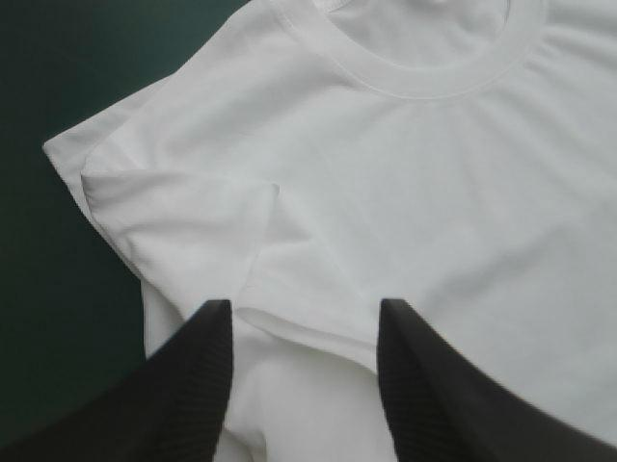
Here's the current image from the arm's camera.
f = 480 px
Q1. sideways and vertical correction to aim the gripper at the collar at (435, 82)?
A1. 3.2 inches right and 1.6 inches up.

Q2. Is the folded sleeve at (183, 232) positioned to the left or right of the gripper in this frame?
A2. Left.

